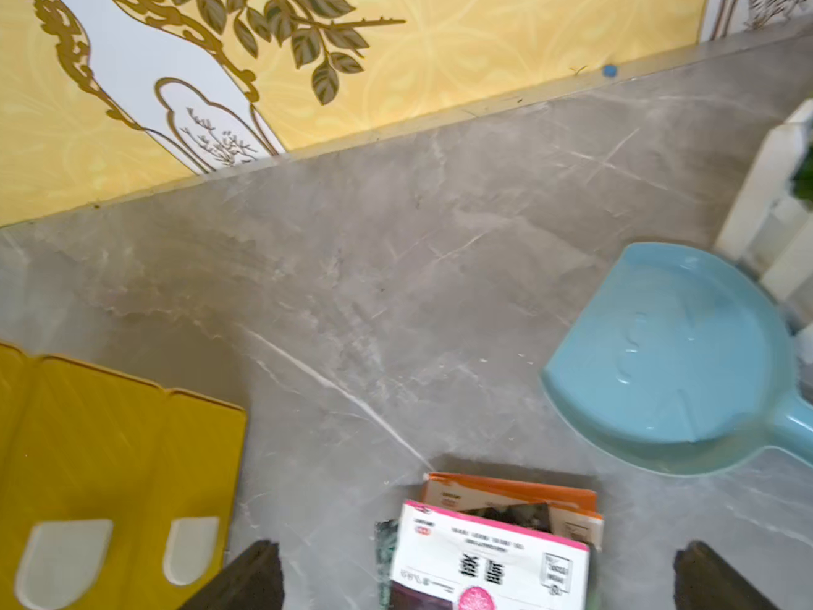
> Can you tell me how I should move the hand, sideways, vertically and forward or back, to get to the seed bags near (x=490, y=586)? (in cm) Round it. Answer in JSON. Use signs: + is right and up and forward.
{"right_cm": 1, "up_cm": -14, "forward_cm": 9}
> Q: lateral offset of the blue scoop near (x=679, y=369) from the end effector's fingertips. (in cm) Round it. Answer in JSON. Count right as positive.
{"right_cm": 14}
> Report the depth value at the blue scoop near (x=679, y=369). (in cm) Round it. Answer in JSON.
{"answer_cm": 28}
